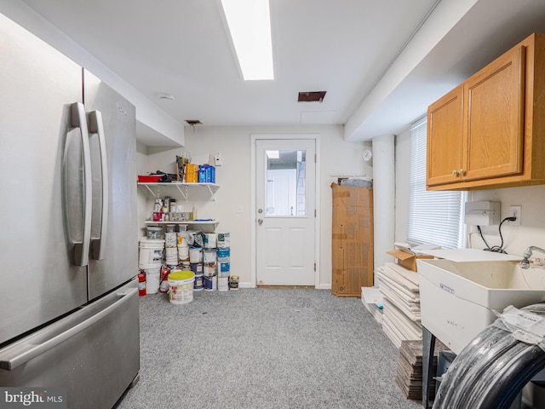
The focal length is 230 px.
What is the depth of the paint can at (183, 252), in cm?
326.2
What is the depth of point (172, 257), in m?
3.221
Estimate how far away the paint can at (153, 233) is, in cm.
329.5
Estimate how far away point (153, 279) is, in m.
3.176
